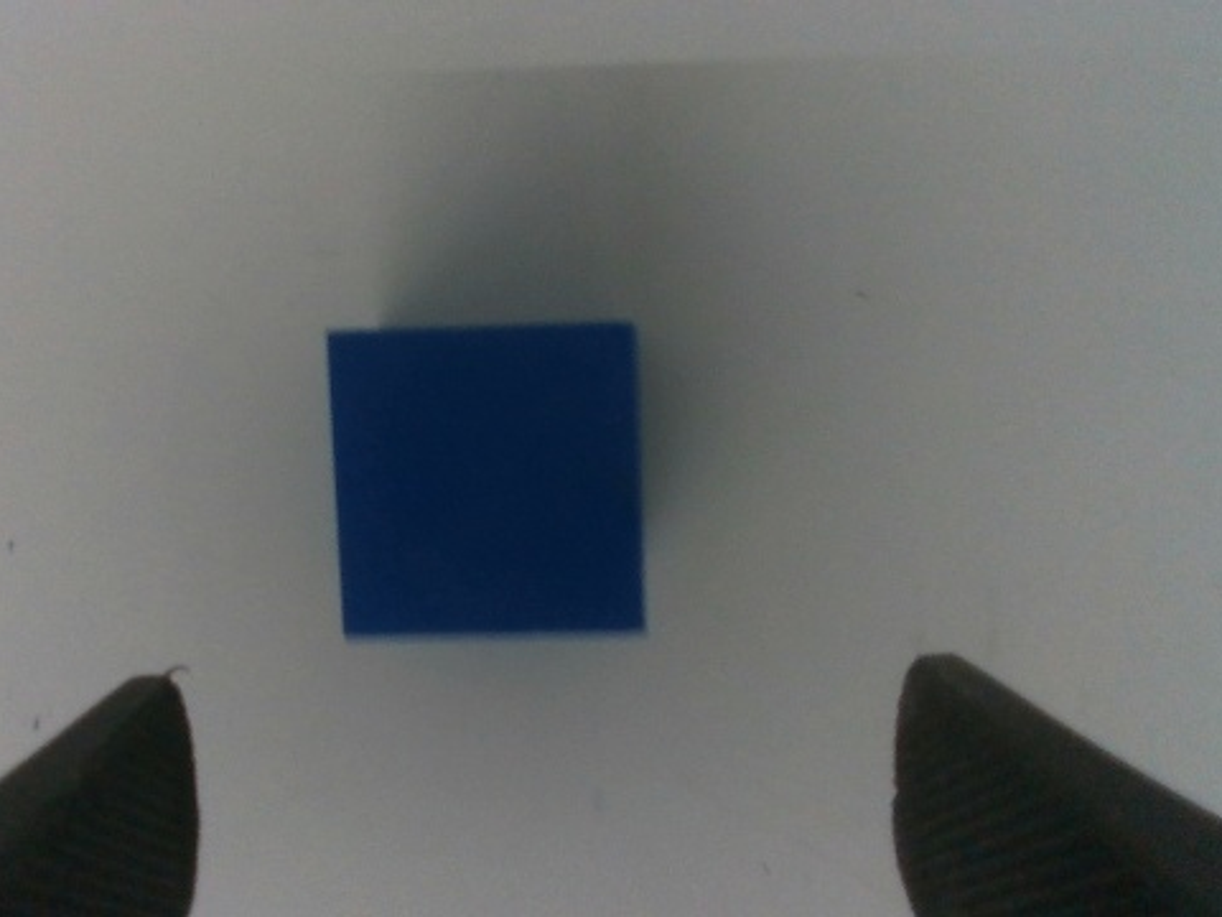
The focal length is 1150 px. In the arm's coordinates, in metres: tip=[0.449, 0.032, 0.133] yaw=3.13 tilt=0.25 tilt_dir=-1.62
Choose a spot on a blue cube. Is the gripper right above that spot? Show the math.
Blue cube: pixel (484, 480)
Where the gripper would land: (527, 603)
Offset right in the picture ~ -0.006 m
Offset up in the picture ~ 0.020 m
Picture right, in the arm's axes = (cos(yaw), sin(yaw)) = (cos(3.13), sin(3.13)) = (-1.000, 0.012)
Picture up, in the arm's axes = (-sin(yaw), cos(yaw)) = (-0.012, -1.000)
Move = offset right * picture right + offset up * picture up = -0.006 * (-1.000, 0.012) + 0.020 * (-0.012, -1.000) = (0.006, -0.020) m
Goal = tip + move = (0.449, 0.032) + (0.006, -0.020) = (0.455, 0.012) m
Length of the move = sqrt(0.006**2 + (-0.020)**2) = 0.021 m
Lined up (within 0.02 m)? 0.021 >= 0.02, so no
